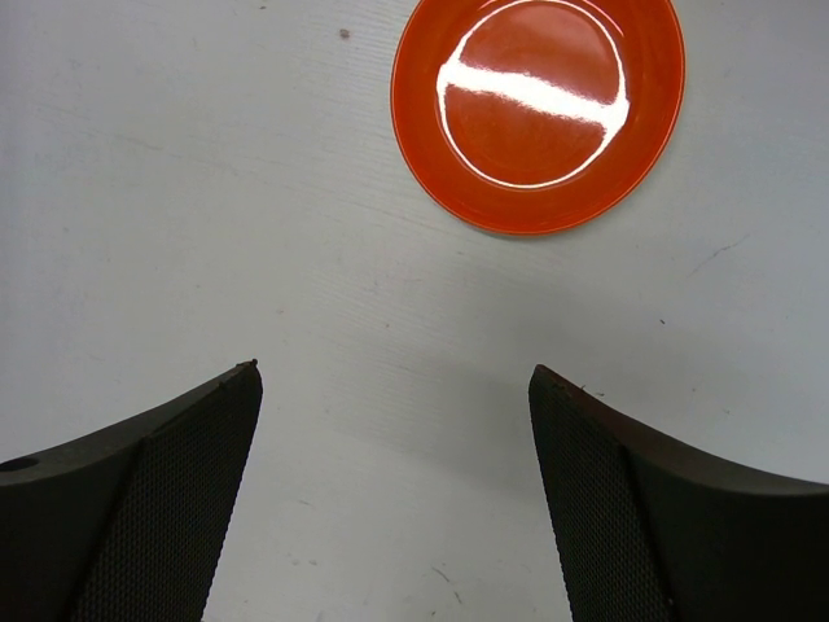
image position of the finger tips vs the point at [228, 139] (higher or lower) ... lower
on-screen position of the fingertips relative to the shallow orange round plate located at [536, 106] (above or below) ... below
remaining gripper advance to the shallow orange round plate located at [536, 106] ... 7.5 in
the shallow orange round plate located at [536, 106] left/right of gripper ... right
